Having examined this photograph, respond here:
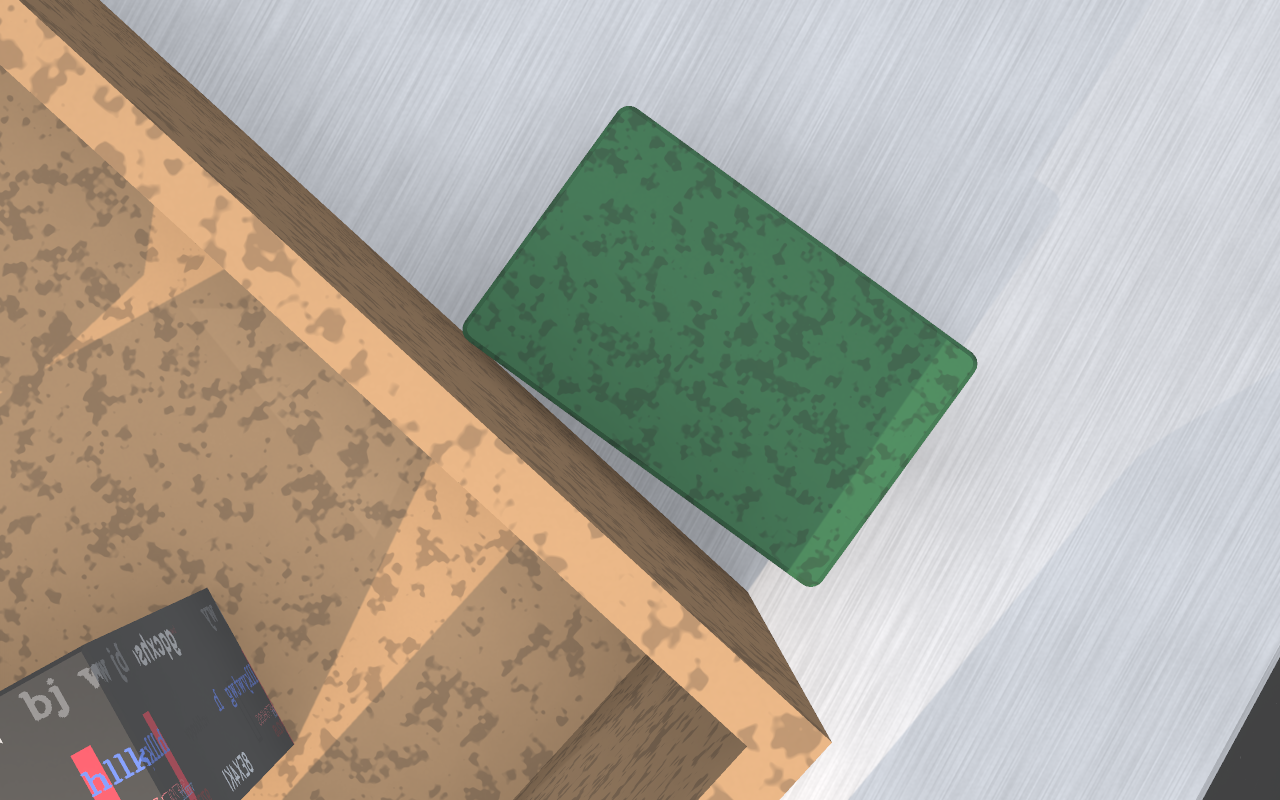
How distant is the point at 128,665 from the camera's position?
320 mm

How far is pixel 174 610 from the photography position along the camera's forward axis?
363mm

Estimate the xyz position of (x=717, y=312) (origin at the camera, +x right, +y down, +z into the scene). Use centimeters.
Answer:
(1.5, -1.7, 35.9)

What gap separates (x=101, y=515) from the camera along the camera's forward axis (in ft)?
1.29

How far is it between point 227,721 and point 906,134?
0.605 ft

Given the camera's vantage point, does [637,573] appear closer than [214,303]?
Yes

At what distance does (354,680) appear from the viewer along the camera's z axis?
394mm

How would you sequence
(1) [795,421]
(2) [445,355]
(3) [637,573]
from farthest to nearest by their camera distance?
1. (1) [795,421]
2. (2) [445,355]
3. (3) [637,573]

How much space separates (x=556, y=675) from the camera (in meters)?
0.39

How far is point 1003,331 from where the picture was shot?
1.303 feet

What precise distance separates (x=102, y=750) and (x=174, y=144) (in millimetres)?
122

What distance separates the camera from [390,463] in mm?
394

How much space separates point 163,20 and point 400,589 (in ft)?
0.43

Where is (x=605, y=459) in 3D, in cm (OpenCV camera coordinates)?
(-0.7, 1.3, 39.7)

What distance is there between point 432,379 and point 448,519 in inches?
6.70

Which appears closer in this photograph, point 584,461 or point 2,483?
point 584,461

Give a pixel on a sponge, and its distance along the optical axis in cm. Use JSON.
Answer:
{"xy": [719, 346], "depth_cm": 35.9}

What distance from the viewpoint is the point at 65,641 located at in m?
0.39
